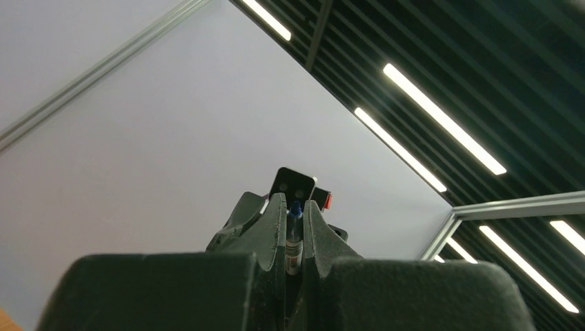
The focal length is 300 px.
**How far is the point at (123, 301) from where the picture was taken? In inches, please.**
1.2 in.

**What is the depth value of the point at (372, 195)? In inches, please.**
34.1 in.

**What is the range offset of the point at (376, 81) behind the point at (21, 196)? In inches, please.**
62.4 in.

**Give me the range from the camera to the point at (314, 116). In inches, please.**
35.2 in.

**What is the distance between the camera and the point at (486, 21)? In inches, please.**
59.3 in.

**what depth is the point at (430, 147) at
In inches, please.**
94.0 in.

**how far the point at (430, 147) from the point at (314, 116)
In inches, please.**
71.1 in.

